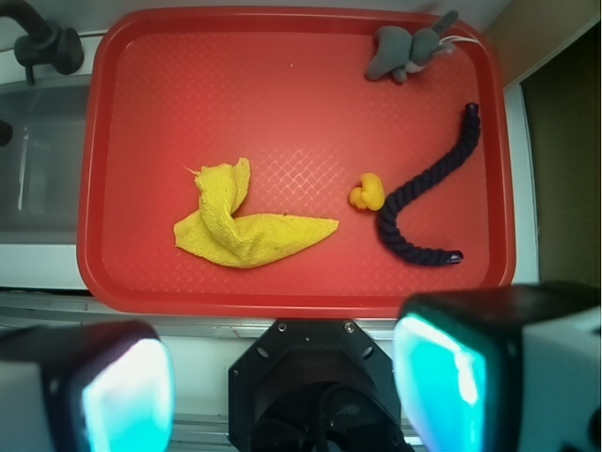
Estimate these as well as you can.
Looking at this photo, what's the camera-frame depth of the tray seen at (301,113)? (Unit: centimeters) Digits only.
29.8
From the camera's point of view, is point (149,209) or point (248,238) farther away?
point (149,209)
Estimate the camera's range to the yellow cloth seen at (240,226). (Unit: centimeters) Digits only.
25.8
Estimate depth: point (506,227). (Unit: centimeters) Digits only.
27.7
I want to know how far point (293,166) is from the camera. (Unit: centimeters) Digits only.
29.3
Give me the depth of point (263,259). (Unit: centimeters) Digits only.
26.4
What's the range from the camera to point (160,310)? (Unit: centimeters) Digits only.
26.7
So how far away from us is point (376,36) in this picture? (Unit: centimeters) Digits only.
29.7
